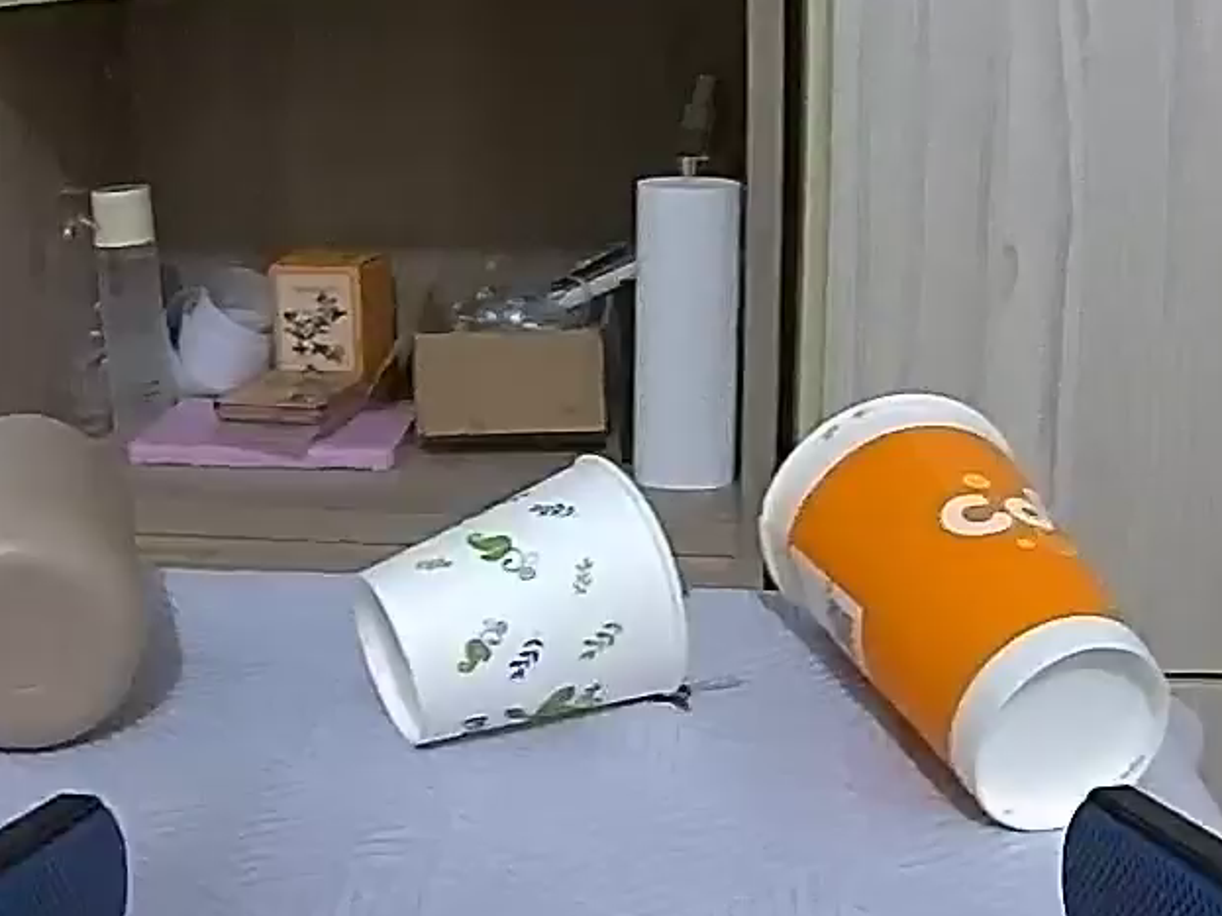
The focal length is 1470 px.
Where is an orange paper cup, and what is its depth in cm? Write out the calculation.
Position in the image: (905, 526)
Opposite edges: (868, 678), (1069, 541)
Size in the image = √((1069 − 868)² + (678 − 541)²) = 243 px
Real size ≈ 6.8 cm
Distance from the camera = focal length × real size / size in the image = 1470 × 6.8 / 243 = 41.1 cm
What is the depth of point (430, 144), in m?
1.009
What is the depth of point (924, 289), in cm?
66.9
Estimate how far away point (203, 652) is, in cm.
46.2
